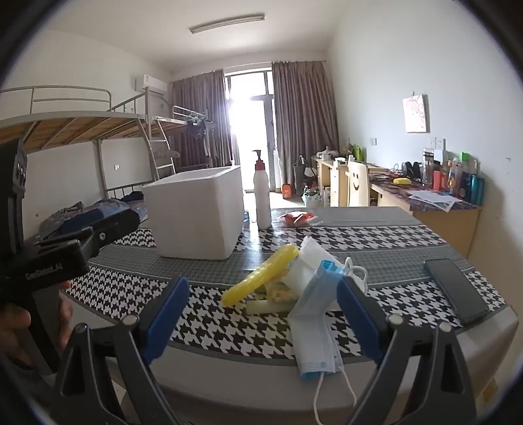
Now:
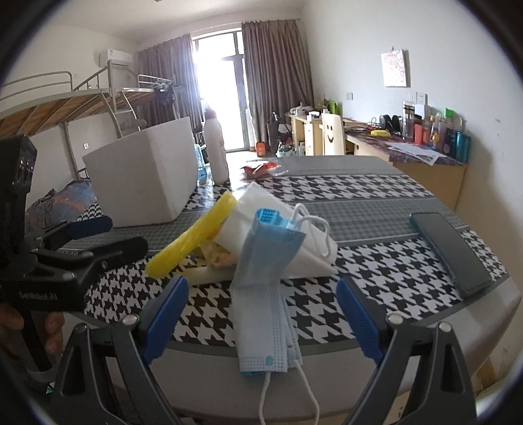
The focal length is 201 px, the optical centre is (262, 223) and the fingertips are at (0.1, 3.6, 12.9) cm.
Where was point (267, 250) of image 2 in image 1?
[325, 290]
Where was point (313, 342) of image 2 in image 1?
[350, 355]
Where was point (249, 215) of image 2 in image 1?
[309, 263]
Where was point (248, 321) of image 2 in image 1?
[305, 339]
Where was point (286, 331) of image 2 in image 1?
[332, 346]
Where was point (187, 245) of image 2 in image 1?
[259, 283]
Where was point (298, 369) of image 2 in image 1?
[342, 371]
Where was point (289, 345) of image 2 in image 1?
[335, 356]
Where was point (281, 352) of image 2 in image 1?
[330, 360]
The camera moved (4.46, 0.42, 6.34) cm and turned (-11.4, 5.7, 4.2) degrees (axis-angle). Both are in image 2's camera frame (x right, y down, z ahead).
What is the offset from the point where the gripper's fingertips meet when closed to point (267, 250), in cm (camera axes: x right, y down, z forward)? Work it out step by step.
Match in image 1: (325, 290)
Lens distortion: too large to triangulate
Depth ≈ 14.7 cm
Right of the camera = (x - centre x) * depth / focal length = (267 - 262) * 14.7 / 201 = 0.4 cm
Down from the camera = (y - centre y) * depth / focal length = (250 - 223) * 14.7 / 201 = 2.0 cm
From the fingertips = (right, down, depth) - fingertips = (0.4, 2.0, 14.7) - (0.1, 3.6, 12.9) = (0.3, -1.6, 1.8) cm
Between the fingers? no
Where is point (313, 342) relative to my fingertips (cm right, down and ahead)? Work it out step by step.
Match in image 1: (350, 355)
Lens distortion: too large to triangulate
Depth ≈ 13.5 cm
Right of the camera ≈ 4.0 cm
Down from the camera ≈ 9.4 cm
From the fingertips = (right, down, depth) - fingertips = (4.0, 9.4, 13.5) - (0.1, 3.6, 12.9) = (3.9, 5.8, 0.6) cm
Between the fingers? no
